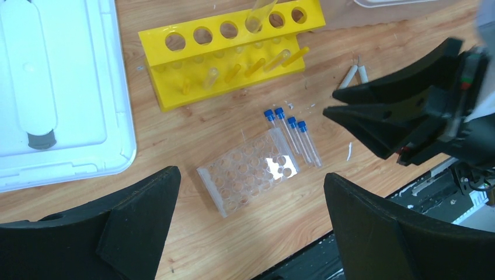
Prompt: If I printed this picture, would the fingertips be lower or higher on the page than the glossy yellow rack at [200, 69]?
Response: lower

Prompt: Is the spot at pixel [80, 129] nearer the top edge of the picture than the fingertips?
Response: yes

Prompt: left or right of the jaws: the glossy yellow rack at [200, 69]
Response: left

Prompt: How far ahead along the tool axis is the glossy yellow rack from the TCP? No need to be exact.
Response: roughly 227 mm

